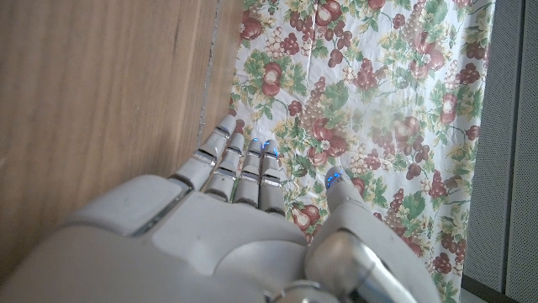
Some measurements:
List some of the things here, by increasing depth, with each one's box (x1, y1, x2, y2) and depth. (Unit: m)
1. brown wooden panel: [201, 1, 242, 140]; 0.404 m
2. floral tablecloth: [229, 0, 494, 302]; 0.601 m

